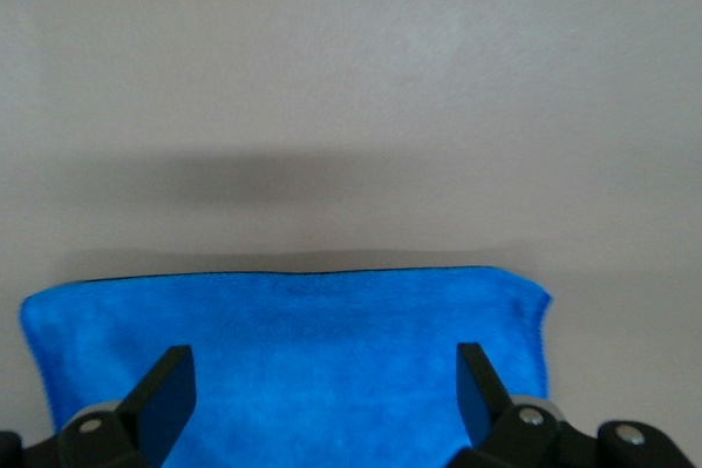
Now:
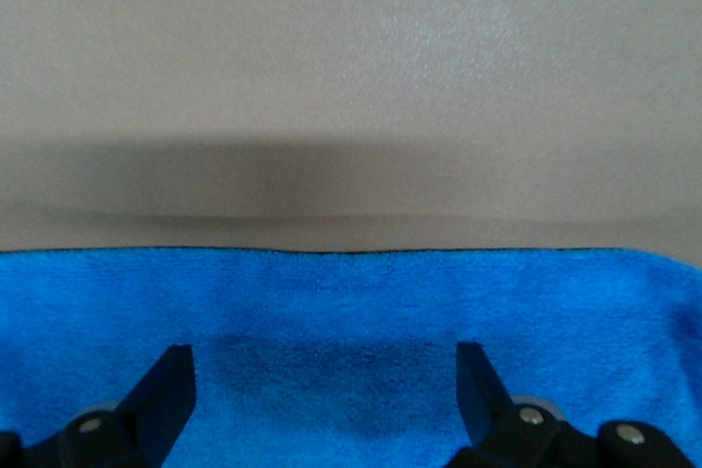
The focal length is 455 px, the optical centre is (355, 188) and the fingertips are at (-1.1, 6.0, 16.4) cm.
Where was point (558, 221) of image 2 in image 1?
[442, 250]
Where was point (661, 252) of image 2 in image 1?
[504, 268]
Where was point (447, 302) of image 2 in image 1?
[378, 300]
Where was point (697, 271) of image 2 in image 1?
[523, 279]
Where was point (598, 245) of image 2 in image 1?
[467, 264]
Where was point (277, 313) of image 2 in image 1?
[281, 309]
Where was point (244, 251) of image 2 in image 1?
[261, 273]
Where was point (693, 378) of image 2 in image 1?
[528, 341]
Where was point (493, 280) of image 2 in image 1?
[404, 287]
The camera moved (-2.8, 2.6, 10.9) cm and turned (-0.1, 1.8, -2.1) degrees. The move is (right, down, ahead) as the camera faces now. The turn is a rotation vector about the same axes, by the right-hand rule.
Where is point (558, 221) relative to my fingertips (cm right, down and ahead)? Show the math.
Same point in image 1: (442, 250)
Lens distortion: small
Corrected for the turn = (442, 250) rotated by (0.1, -1.8, 2.1) degrees = (425, 252)
Parallax in x = 425 − 558 = -133 px
Pixels from centre = 425 − 355 = 70 px
Depth = (focal length × move right − pixels from centre × move ahead) ÷ parallax = (455 × (-2.8) − 70 × 10.9) ÷ (-133) = (-1274 − 763) ÷ (-133) = -2037 ÷ (-133) = 15.3 cm
Right of the camera = (x − centre x) × depth ÷ focal length = (558 − 355) × 15.3 ÷ 455 = 6.8 cm
Down from the camera = (y − centre y) × depth ÷ focal length = (221 − 188) × 15.3 ÷ 455 = 1.1 cm
Offset = (right, down, depth) − fingertips = (6.8, 1.1, 15.3) − (-1.1, 6.0, 16.4) = (7.9, -4.9, -1.1) cm
Would the fingertips close on that exact spot? no
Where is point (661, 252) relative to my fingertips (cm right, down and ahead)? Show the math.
Same point in image 1: (504, 268)
Lens distortion: small
Corrected for the turn = (504, 268) rotated by (0.1, -1.8, 2.1) degrees = (485, 272)
Parallax in x = 485 − 661 = -176 px
Pixels from centre = 485 − 355 = 130 px
Depth = (focal length × move right − pixels from centre × move ahead) ÷ parallax = (455 × (-2.8) − 130 × 10.9) ÷ (-176) = (-1274 − 1417) ÷ (-176) = -2691 ÷ (-176) = 15.3 cm
Right of the camera = (x − centre x) × depth ÷ focal length = (661 − 355) × 15.3 ÷ 455 = 10.3 cm
Down from the camera = (y − centre y) × depth ÷ focal length = (252 − 188) × 15.3 ÷ 455 = 2.2 cm
Offset = (right, down, depth) − fingertips = (10.3, 2.2, 15.3) − (-1.1, 6.0, 16.4) = (11.4, -3.8, -1.1) cm
Would the fingertips close on that exact spot? no
